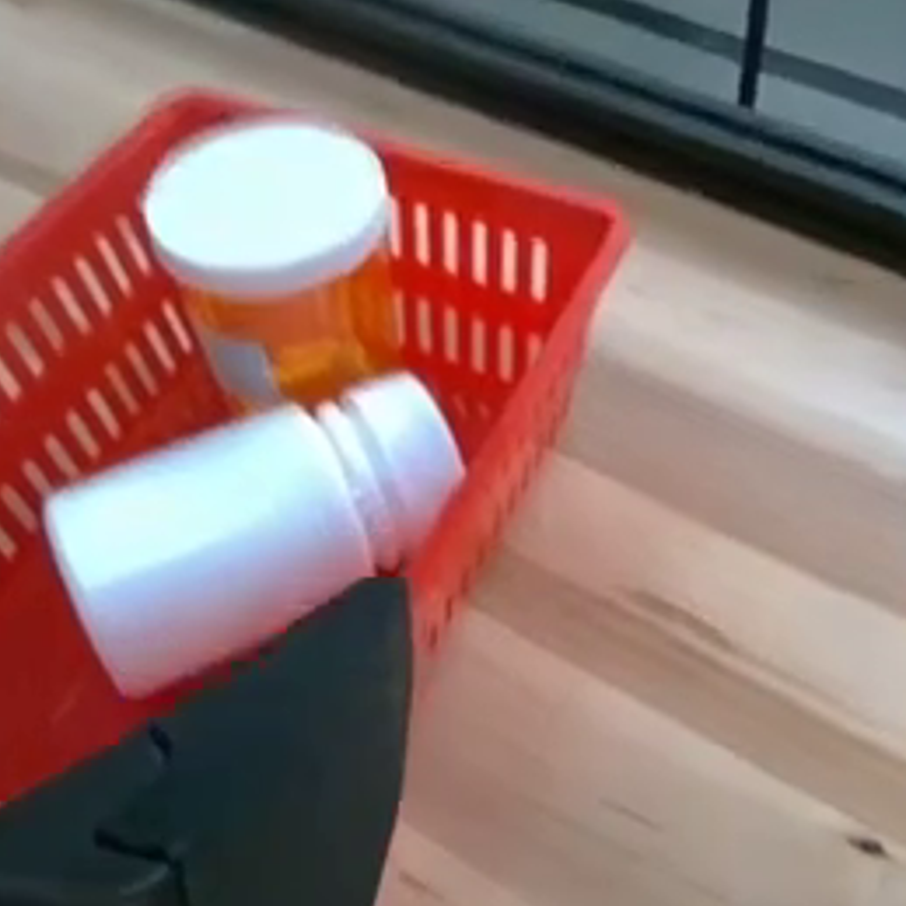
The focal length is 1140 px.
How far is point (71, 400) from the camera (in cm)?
23.9
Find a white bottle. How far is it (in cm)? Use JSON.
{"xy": [229, 529], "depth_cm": 20.0}
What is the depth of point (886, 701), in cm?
22.3
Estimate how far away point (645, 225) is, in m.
0.312
